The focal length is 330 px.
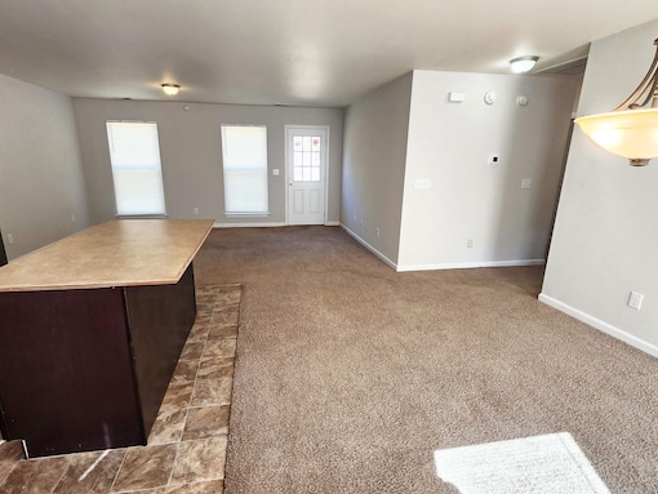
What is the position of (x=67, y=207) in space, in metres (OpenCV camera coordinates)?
(-4.23, -0.65, 5.05)

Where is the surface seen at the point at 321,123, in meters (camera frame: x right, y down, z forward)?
(-0.17, -2.44, 6.55)

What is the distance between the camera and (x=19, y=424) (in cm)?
145

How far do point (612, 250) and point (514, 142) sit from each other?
1851 millimetres

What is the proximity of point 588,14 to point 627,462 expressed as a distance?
108 inches

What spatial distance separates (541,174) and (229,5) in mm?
4060

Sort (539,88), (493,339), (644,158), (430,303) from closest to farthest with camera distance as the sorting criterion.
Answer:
(644,158) → (493,339) → (430,303) → (539,88)

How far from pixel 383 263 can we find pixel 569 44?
287cm

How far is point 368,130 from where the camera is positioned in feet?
17.2

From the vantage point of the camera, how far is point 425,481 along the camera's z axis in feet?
4.95

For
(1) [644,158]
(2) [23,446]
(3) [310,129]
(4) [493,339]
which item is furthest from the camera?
(3) [310,129]

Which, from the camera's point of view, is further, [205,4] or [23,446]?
[205,4]

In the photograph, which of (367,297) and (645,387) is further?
(367,297)

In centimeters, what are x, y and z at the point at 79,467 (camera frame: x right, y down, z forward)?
(-118, 103, 146)

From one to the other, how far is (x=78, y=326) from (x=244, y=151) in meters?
5.45

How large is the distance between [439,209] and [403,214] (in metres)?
0.48

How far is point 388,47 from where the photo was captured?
3.00 m

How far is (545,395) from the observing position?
2131mm

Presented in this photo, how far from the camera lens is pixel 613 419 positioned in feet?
6.42

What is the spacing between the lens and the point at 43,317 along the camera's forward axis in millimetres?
1371

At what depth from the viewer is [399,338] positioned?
8.95ft

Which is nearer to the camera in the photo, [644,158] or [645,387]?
[644,158]

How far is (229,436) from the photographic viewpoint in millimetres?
1675
